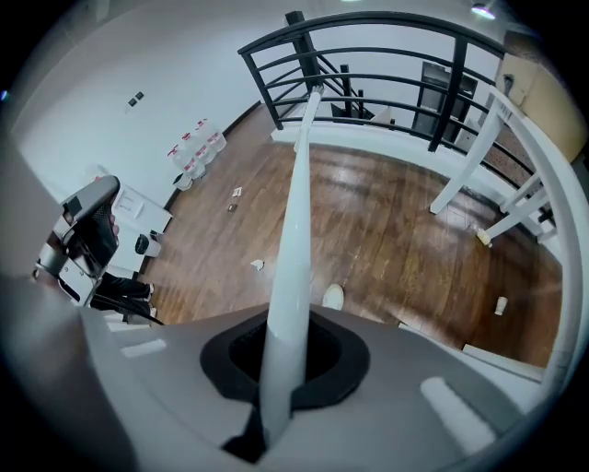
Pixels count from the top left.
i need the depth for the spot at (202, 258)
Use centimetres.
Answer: 109.4 cm.
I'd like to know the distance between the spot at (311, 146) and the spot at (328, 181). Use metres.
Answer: 0.499 m.
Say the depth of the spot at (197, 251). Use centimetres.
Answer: 114.6 cm.
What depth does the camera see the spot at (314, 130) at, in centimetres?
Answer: 113.5 cm.
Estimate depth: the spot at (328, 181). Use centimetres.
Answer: 97.4 cm.
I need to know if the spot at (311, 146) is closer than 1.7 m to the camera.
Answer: Yes.
